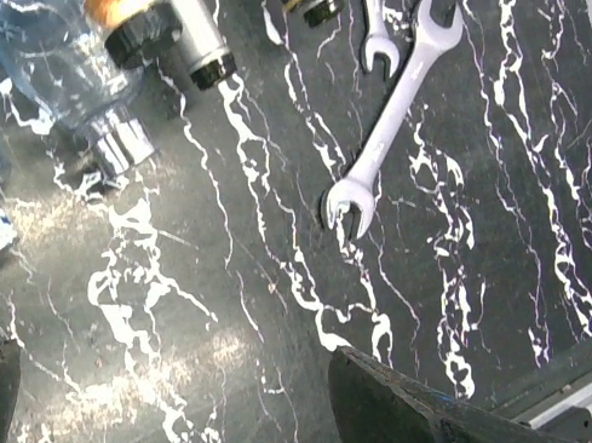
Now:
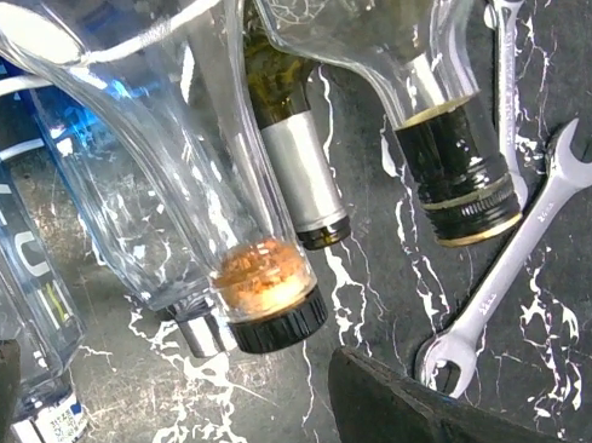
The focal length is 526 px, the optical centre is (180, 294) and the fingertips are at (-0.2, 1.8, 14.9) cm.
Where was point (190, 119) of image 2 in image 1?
out of view
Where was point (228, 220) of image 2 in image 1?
out of view
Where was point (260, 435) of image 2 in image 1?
[188, 277]
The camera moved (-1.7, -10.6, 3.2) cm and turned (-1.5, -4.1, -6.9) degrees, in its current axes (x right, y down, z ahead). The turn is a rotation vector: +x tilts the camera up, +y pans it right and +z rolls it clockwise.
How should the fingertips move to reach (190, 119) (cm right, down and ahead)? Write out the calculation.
Same point in image 1: out of view, so can't triangulate
Estimated depth ≈ 13.9 cm
Right of the camera = (x - centre x) · depth / focal length = (190 - 180) · 13.9 / 526 = 0.3 cm
Down from the camera = (y - centre y) · depth / focal length = (119 - 294) · 13.9 / 526 = -4.6 cm
Offset = (right, down, depth) - fingertips = (0.3, -4.6, 13.9) - (-0.2, 1.8, 14.9) = (0.5, -6.4, -1.0) cm
Between the fingers? no
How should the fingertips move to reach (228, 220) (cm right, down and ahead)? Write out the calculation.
Same point in image 1: out of view, so can't triangulate
Estimated depth ≈ 14.1 cm
Right of the camera = (x - centre x) · depth / focal length = (228 - 180) · 14.1 / 526 = 1.3 cm
Down from the camera = (y - centre y) · depth / focal length = (220 - 294) · 14.1 / 526 = -2.0 cm
Offset = (right, down, depth) - fingertips = (1.3, -2.0, 14.1) - (-0.2, 1.8, 14.9) = (1.5, -3.8, -0.8) cm
Between the fingers? no
